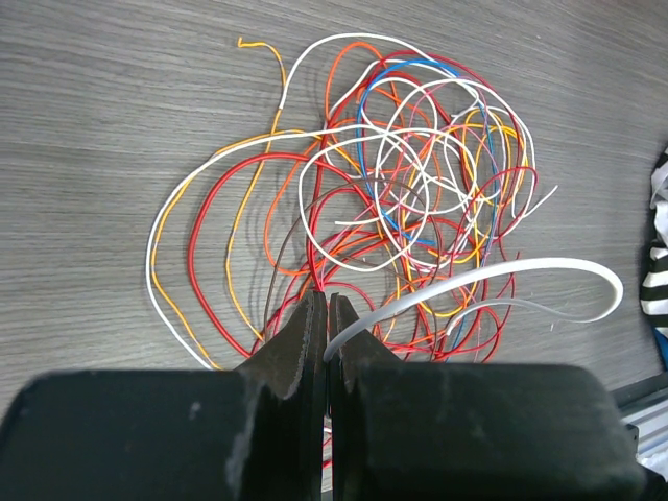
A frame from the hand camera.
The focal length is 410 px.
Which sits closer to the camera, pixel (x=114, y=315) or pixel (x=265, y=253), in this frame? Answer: Pixel (x=114, y=315).
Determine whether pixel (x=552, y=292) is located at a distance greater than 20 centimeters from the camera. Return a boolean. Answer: True
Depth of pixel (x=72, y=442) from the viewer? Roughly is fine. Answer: 3 centimeters.
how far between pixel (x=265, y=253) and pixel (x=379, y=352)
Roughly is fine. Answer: 18 centimeters.
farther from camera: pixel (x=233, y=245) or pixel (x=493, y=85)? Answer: Pixel (x=493, y=85).
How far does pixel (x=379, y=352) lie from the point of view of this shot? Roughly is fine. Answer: 9 centimeters.
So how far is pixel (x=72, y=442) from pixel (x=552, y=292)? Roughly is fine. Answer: 45 centimeters.
